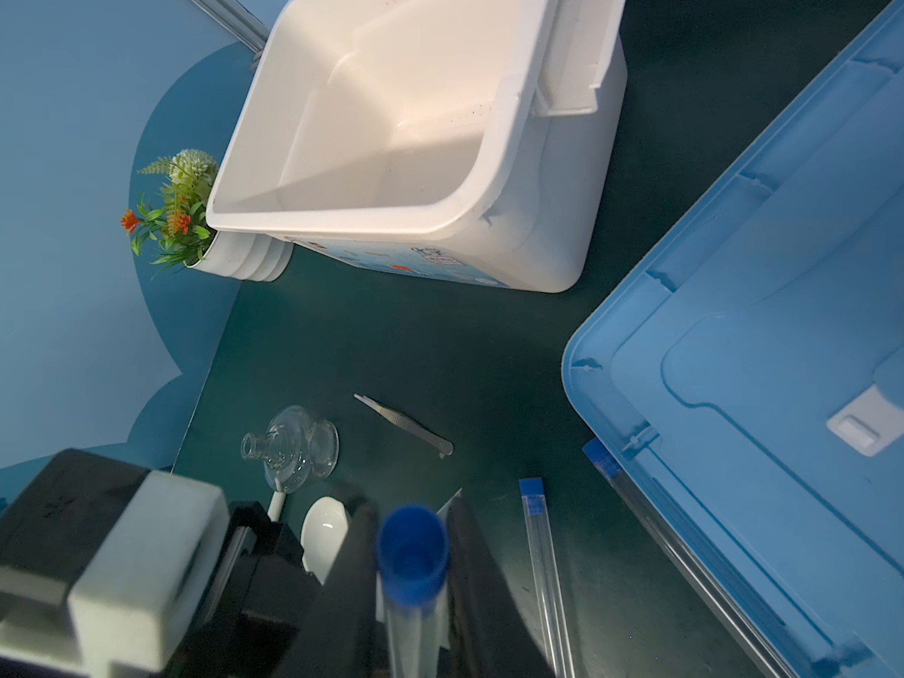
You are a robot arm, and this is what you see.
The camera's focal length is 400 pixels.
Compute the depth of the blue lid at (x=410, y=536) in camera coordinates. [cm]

7.6

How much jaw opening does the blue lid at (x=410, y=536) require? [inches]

0.5

